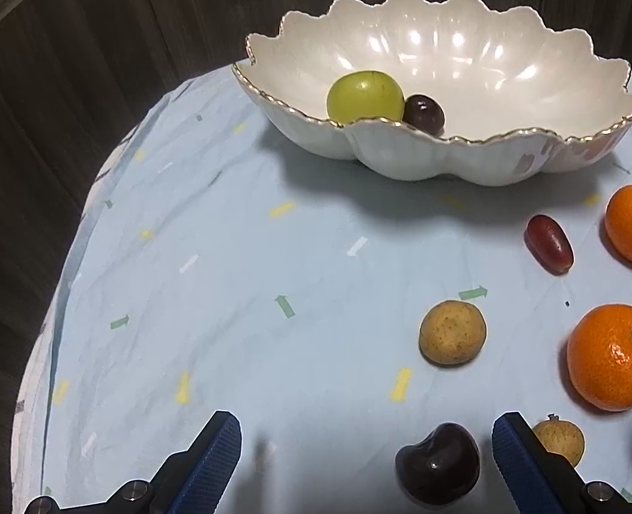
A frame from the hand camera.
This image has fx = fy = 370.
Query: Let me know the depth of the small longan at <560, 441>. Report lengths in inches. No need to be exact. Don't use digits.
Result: four inches
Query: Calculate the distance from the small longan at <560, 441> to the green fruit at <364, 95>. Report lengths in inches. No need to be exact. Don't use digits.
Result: eight inches
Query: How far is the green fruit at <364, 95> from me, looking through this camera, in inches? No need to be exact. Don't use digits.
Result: eight inches
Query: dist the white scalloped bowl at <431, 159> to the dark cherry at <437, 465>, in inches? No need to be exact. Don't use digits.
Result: five inches
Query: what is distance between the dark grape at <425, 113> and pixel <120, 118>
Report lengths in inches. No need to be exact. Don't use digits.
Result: twenty-four inches
